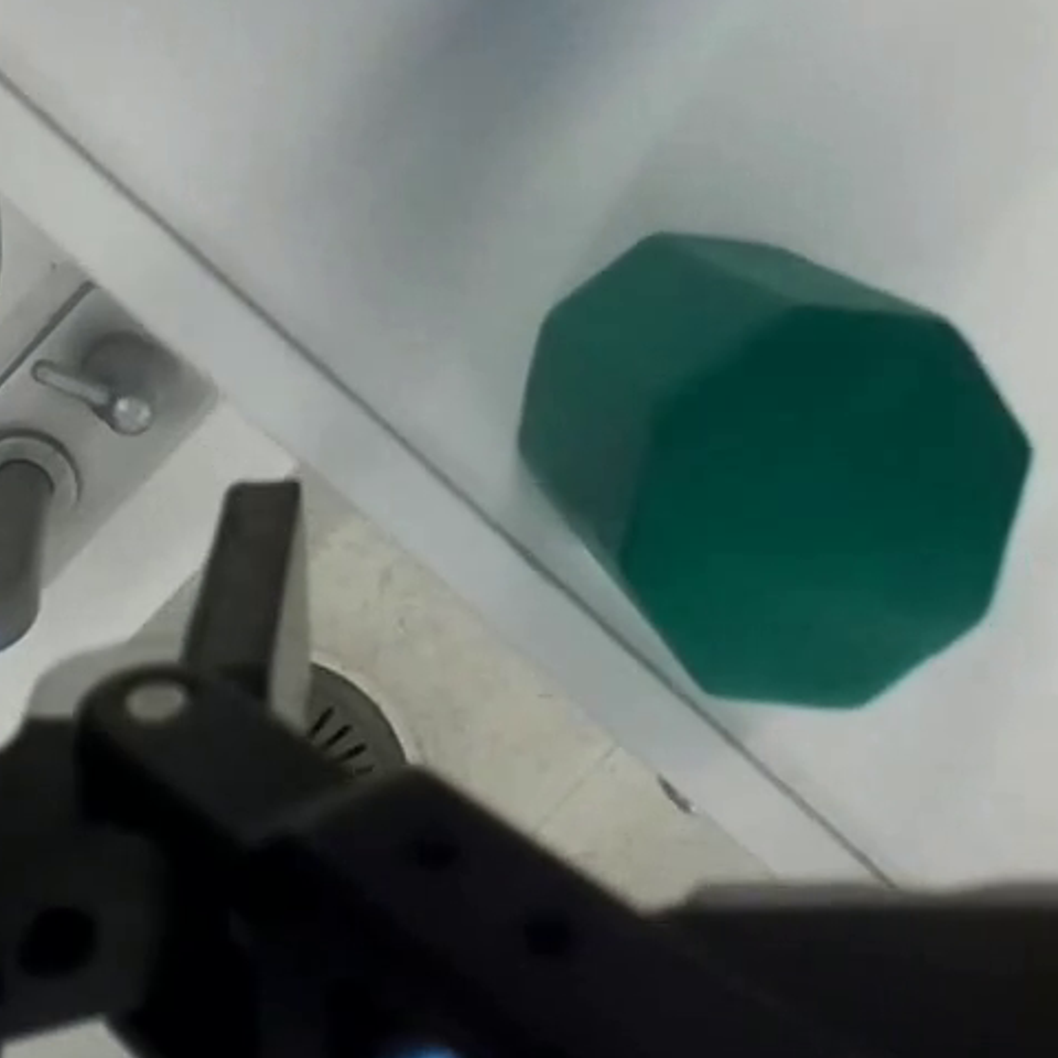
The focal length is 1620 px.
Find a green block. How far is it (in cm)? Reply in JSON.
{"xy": [770, 428], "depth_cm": 14.0}
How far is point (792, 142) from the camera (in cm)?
17.8
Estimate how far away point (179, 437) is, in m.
0.559
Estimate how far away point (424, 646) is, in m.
1.091
